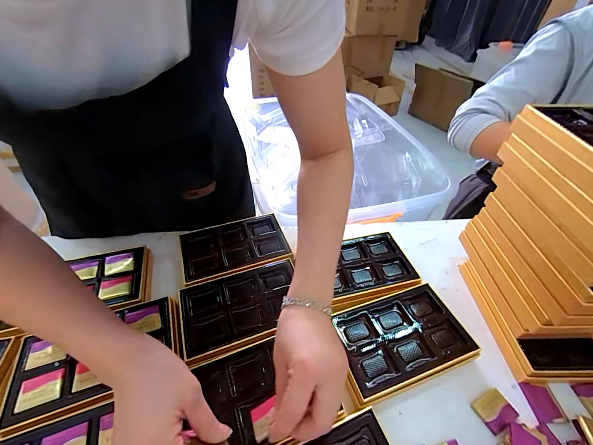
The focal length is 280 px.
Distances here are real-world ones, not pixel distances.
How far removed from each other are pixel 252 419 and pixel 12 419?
233 millimetres

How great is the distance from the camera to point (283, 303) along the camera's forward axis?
0.30 m

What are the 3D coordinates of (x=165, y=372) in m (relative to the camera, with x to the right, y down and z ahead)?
(-0.108, 0.123, 0.230)

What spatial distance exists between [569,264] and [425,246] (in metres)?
0.24

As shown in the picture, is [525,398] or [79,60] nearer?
[79,60]

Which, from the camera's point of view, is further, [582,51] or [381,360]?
[582,51]

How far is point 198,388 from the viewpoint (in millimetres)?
242

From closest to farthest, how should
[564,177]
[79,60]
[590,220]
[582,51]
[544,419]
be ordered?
1. [79,60]
2. [590,220]
3. [564,177]
4. [544,419]
5. [582,51]

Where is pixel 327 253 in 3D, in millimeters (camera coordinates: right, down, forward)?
(36, 37, 328)

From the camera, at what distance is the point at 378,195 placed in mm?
901

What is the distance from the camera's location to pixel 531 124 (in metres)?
0.31

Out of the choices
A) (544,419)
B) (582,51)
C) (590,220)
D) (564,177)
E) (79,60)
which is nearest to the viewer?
(79,60)

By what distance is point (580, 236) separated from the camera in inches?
9.84

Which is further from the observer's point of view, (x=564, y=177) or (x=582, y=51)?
(x=582, y=51)

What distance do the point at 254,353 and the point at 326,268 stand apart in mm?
131

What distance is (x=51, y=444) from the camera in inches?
10.16

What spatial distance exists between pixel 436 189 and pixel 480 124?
18.2 centimetres

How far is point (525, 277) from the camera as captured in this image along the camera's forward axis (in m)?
0.33

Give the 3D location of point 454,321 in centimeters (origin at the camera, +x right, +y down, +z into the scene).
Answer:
(20.4, 12.8, 36.0)

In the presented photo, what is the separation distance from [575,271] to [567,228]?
4.1cm

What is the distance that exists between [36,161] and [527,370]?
67.3 centimetres

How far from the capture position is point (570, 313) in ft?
0.90

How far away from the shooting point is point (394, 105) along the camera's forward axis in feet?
7.39
